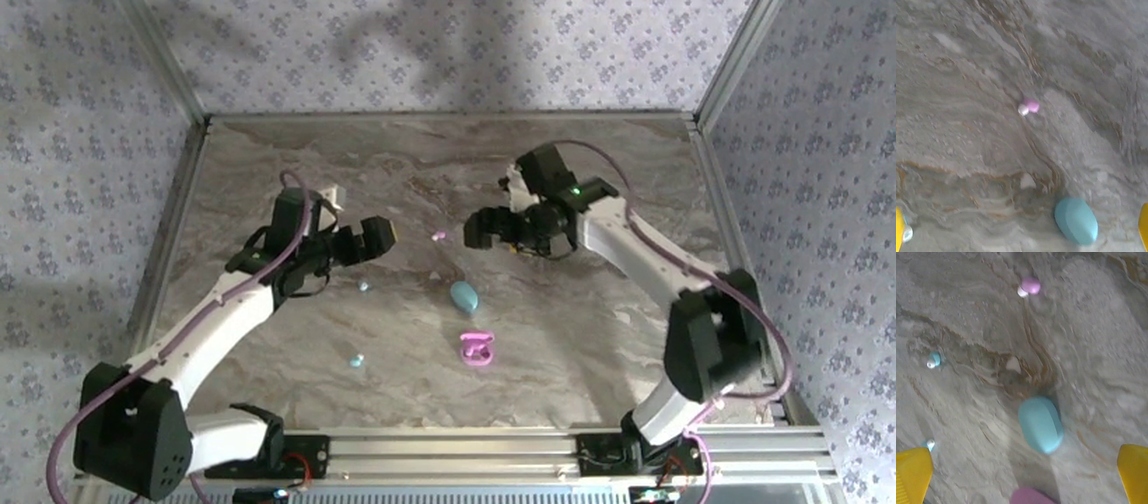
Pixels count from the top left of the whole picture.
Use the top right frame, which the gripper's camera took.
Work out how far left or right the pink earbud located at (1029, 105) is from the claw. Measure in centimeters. 1.3 cm to the right
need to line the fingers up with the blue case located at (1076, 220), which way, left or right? right
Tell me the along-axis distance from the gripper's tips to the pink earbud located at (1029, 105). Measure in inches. 8.0 in
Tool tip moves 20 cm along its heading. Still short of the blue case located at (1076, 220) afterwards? nope
